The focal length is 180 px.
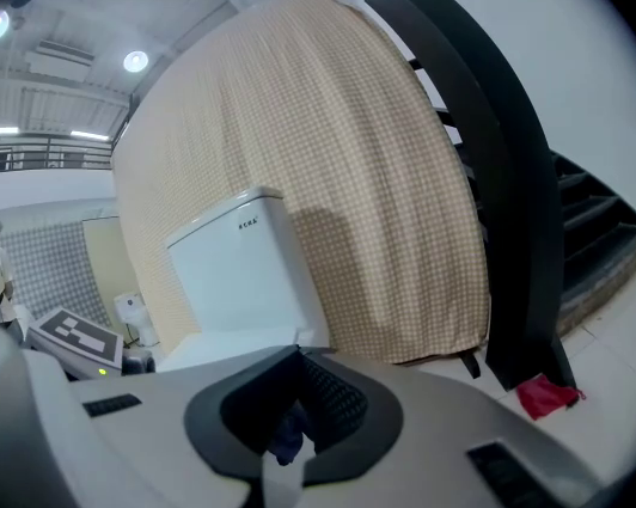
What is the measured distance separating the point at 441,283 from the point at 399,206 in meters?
0.27

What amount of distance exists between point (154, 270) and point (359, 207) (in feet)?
3.61

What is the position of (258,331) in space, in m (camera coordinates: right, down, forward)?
(-0.127, 0.171, 0.361)

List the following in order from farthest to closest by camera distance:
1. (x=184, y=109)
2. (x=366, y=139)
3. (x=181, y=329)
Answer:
(x=181, y=329)
(x=184, y=109)
(x=366, y=139)

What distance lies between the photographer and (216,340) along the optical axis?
368 mm

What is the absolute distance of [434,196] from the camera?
472mm

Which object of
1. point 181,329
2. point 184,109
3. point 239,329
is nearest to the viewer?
point 239,329

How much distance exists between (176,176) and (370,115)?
78.9cm

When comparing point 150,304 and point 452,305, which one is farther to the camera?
point 150,304

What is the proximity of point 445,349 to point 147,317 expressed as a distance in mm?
2575

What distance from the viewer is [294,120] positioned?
1.577 feet

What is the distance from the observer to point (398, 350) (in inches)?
21.93

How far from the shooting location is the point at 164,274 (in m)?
0.76

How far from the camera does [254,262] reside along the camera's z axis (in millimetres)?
347

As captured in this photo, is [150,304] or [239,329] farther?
[150,304]

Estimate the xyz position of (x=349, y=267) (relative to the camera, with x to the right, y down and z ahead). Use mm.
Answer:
(96, 40, 544)

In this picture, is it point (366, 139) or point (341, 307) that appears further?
point (341, 307)

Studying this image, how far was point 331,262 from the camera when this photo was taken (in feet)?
1.81

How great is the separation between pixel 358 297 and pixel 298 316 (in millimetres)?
269

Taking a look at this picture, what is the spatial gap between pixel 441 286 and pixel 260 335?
0.54 metres

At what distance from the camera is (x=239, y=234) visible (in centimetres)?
34.3

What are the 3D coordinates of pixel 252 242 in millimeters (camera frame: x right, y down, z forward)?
(-128, -24, 340)

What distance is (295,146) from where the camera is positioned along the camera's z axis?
501mm
